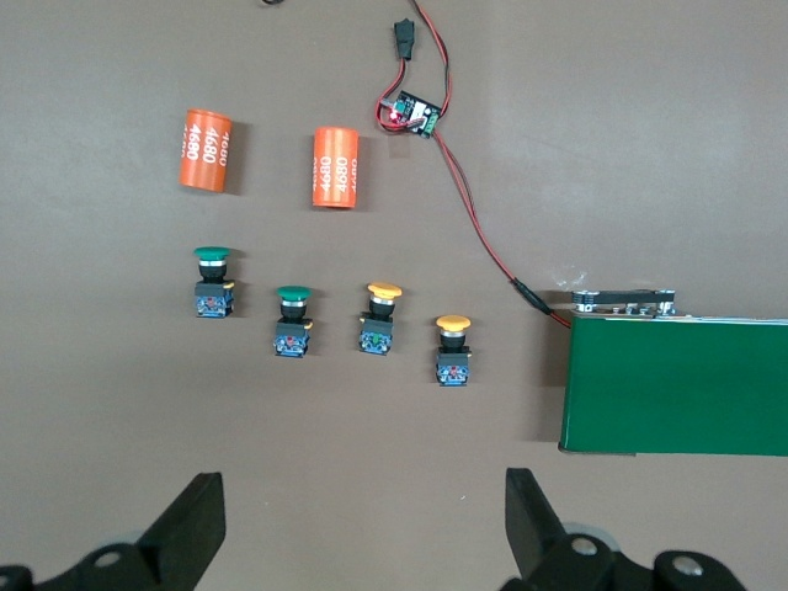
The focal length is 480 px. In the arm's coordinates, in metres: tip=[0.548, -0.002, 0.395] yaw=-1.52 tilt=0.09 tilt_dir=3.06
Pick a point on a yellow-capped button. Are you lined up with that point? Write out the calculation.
Yellow-capped button: pixel (450, 323)
Spot straight below the gripper: (392, 297)
Error right in the image ≈ 0.064 m
Error up in the image ≈ -0.031 m
Image right, in the arm's axes = (cos(yaw), sin(yaw)) = (cos(-1.52), sin(-1.52)) = (0.051, -0.999)
Image up, in the arm's axes = (-sin(yaw), cos(yaw)) = (0.999, 0.051)
Move = error right × image right + error up × image up = 0.064 × (0.051, -0.999) + (-0.031) × (0.999, 0.051) = (-0.028, -0.066) m
New position = tip + move = (0.548, -0.002) + (-0.028, -0.066) = (0.520, -0.068) m
Length of the move = √((-0.028)² + (-0.066)²) = 0.072 m
Lined up (within 0.02 m)? 0.072 ≥ 0.02, so no
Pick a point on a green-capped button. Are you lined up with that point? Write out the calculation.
Green-capped button: pixel (209, 253)
Spot straight below the gripper: (392, 297)
Error right in the image ≈ -0.200 m
Error up in the image ≈ 0.053 m
Image right, in the arm's axes = (cos(yaw), sin(yaw)) = (cos(-1.52), sin(-1.52)) = (0.051, -0.999)
Image up, in the arm's axes = (-sin(yaw), cos(yaw)) = (0.999, 0.051)
Move = error right × image right + error up × image up = -0.200 × (0.051, -0.999) + 0.053 × (0.999, 0.051) = (0.043, 0.203) m
New position = tip + move = (0.548, -0.002) + (0.043, 0.203) = (0.591, 0.201) m
Length of the move = √(0.043² + 0.203²) = 0.208 m
Lined up (within 0.02 m)? 0.208 ≥ 0.02, so no
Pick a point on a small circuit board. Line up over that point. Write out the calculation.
Small circuit board: pixel (409, 110)
Spot straight below the gripper: (392, 297)
Error right in the image ≈ 0.022 m
Error up in the image ≈ 0.203 m
Image right, in the arm's axes = (cos(yaw), sin(yaw)) = (cos(-1.52), sin(-1.52)) = (0.051, -0.999)
Image up, in the arm's axes = (-sin(yaw), cos(yaw)) = (0.999, 0.051)
Move = error right × image right + error up × image up = 0.022 × (0.051, -0.999) + 0.203 × (0.999, 0.051) = (0.204, -0.012) m
New position = tip + move = (0.548, -0.002) + (0.204, -0.012) = (0.752, -0.014) m
Length of the move = √(0.204² + (-0.012)²) = 0.204 m
Lined up before moving (within 0.02 m)? 0.204 ≥ 0.02, so no
